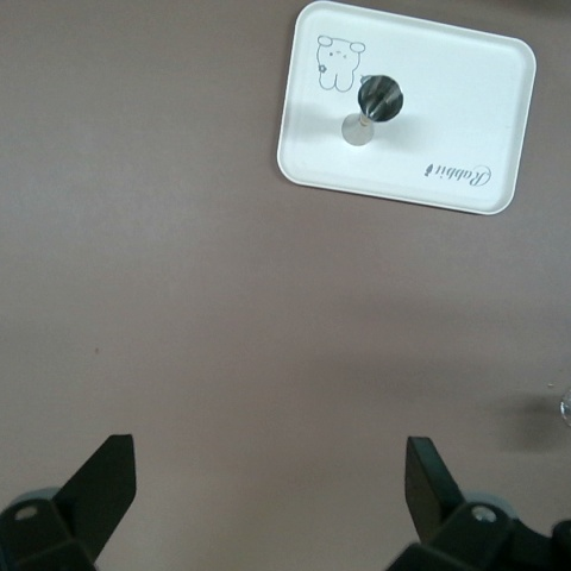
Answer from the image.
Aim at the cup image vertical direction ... up
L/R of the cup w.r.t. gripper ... right
